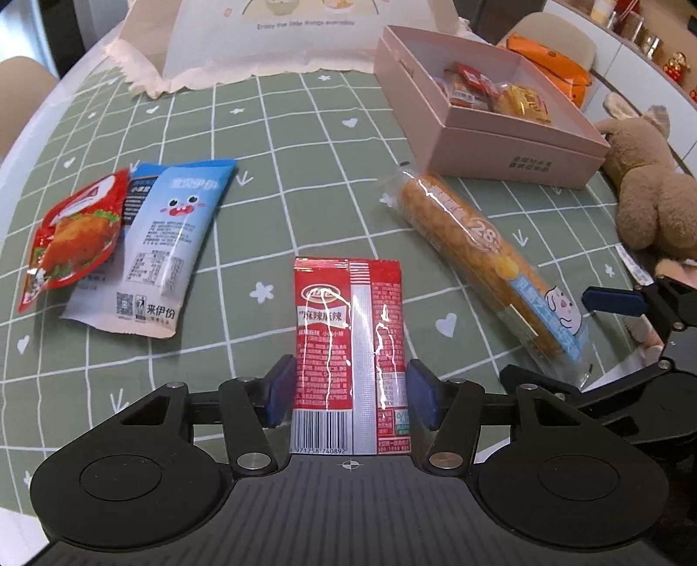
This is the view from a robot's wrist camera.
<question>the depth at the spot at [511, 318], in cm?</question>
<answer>About 17.4 centimetres</answer>
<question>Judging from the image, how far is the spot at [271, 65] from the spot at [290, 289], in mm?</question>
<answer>About 290 millimetres</answer>
